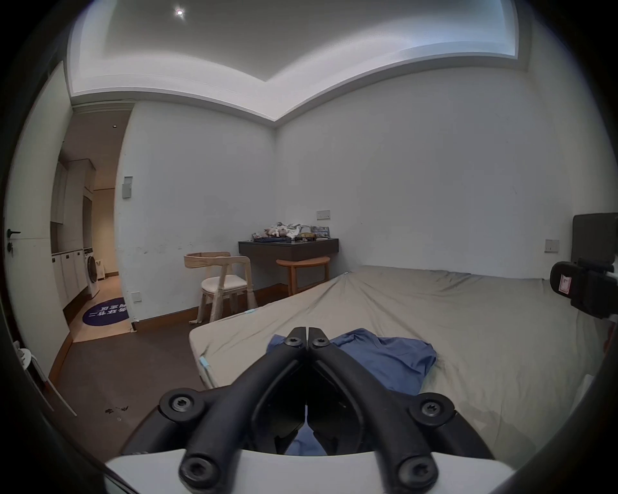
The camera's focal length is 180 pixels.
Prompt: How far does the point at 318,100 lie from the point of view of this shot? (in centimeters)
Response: 166.6 centimeters

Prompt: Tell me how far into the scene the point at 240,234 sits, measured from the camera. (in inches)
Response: 79.2 inches

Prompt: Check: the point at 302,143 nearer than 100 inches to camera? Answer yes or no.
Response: yes

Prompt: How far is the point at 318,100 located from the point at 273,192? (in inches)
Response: 51.4 inches

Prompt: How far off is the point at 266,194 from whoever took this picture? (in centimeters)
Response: 225.4 centimeters

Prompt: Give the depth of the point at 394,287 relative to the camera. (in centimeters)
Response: 100.7 centimeters

